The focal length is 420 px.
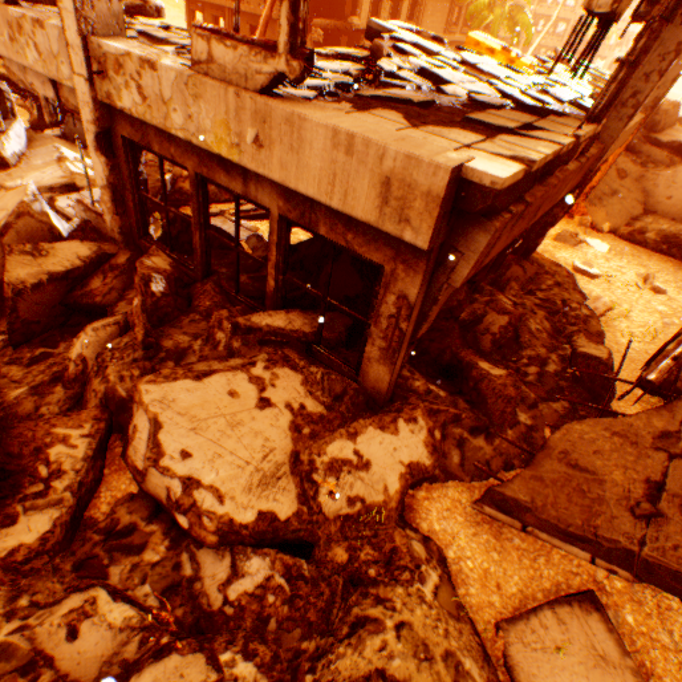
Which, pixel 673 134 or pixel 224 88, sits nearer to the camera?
pixel 224 88

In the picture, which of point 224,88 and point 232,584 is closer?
point 232,584

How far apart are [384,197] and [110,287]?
173 inches

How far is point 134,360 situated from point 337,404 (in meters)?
2.39

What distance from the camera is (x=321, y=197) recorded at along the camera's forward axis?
3864mm

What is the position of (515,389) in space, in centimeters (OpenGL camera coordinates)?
(198, -55, -486)

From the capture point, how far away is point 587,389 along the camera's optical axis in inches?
230

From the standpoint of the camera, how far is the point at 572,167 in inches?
208

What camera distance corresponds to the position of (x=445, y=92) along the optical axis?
6.15 metres

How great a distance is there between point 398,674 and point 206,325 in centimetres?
402

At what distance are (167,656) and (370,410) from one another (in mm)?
2818

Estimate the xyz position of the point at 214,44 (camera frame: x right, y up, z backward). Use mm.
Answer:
(-1194, 2793, -3928)

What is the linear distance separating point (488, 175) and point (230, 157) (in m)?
2.64

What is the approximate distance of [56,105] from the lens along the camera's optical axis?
651cm

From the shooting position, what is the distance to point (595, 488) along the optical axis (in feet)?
12.3

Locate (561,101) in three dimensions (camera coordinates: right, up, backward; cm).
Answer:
(443, 482, -848)

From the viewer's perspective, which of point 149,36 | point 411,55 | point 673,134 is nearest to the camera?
point 149,36

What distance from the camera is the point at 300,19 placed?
3.38m

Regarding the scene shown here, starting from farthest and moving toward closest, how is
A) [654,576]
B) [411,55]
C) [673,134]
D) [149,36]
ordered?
[673,134]
[411,55]
[149,36]
[654,576]

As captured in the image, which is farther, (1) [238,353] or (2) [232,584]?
(1) [238,353]

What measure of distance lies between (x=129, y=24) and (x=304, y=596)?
8.31 meters

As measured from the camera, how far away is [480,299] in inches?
248

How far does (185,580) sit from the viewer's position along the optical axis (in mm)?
3545
